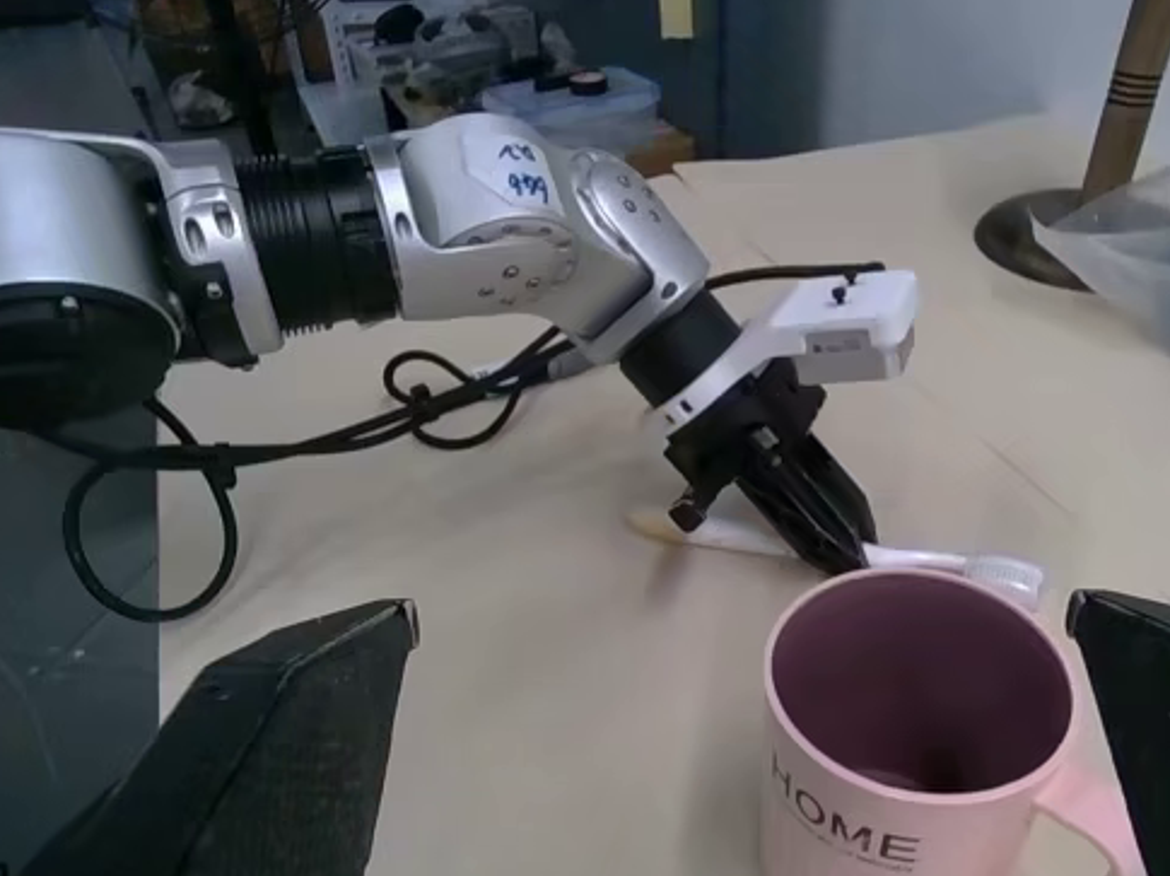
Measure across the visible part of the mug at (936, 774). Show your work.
True span: about 8.3 cm
Endpoints: (766, 772), (1096, 777)
Span in the image = sqrt((1096 - 766)^2 + (777 - 772)^2) = 330 px
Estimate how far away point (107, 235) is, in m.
0.263
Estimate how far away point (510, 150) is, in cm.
31.6
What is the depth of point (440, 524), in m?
0.450
